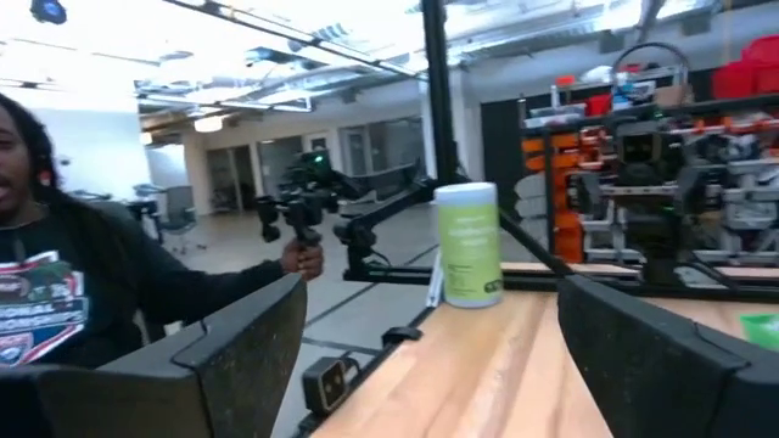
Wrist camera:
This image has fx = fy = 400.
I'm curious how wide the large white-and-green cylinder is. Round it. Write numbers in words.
Ten centimetres
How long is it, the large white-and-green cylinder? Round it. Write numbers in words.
Twenty-one centimetres
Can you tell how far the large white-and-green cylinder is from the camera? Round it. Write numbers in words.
Sixty-seven centimetres
